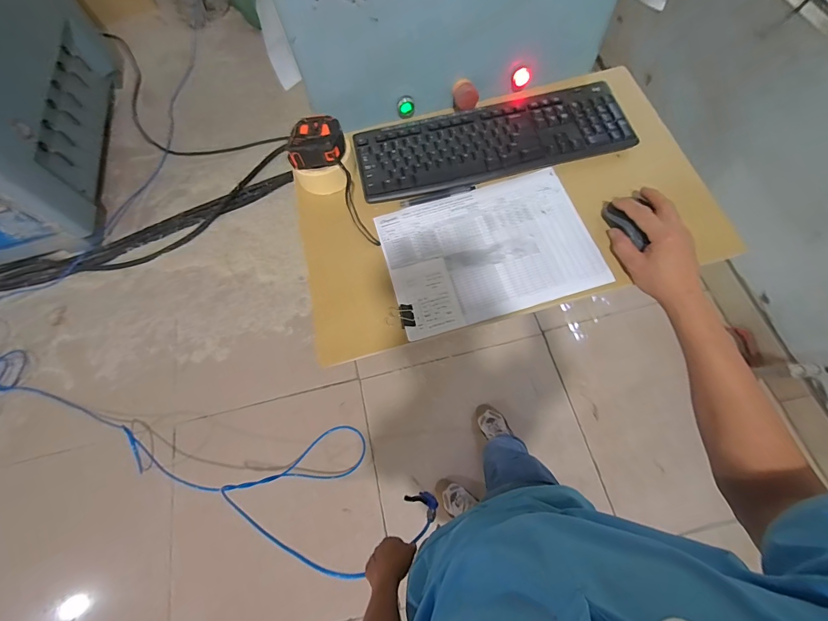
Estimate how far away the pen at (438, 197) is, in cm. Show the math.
Opposite edges: (400, 204), (475, 186)
True span parallel to the image plane ~ 11.6 cm
Apparent span = sqrt((475 - 400)**2 + (204 - 186)**2) = 77 px
Focal length ~ 370 px
Depth = focal length * true span / apparent span = 370 * 11.6 / 77 = 55.7 cm
